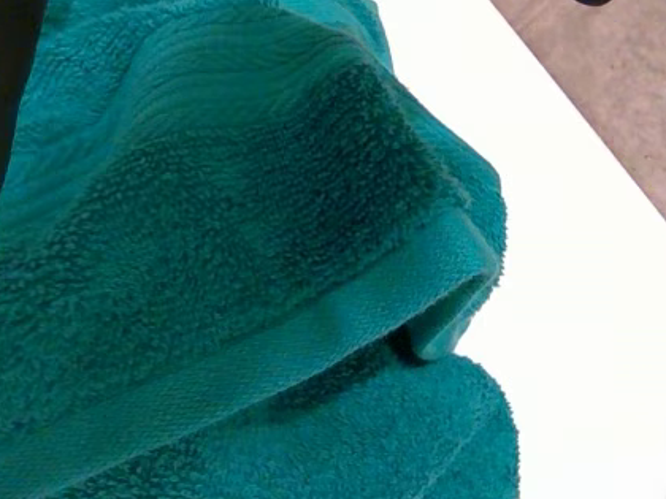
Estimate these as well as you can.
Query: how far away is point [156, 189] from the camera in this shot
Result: Maybe 14.2cm.
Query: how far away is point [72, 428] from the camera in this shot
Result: Maybe 13.2cm.
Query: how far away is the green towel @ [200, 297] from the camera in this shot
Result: Maybe 14.4cm.
